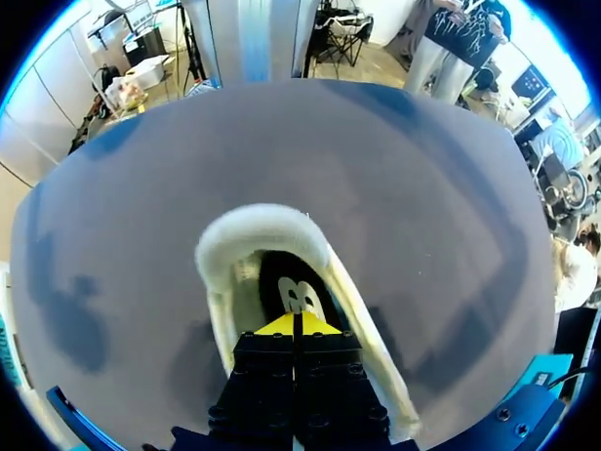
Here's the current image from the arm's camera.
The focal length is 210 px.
camera-to-spot at pixel <469, 172> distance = 24 centimetres
depth at the spot at pixel <303, 83> = 25 centimetres
sensor-to-spot at pixel <452, 109> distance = 30 centimetres
sensor-to-spot at pixel <456, 279> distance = 19 centimetres
the spot at pixel <318, 168> depth (from camera) = 21 centimetres
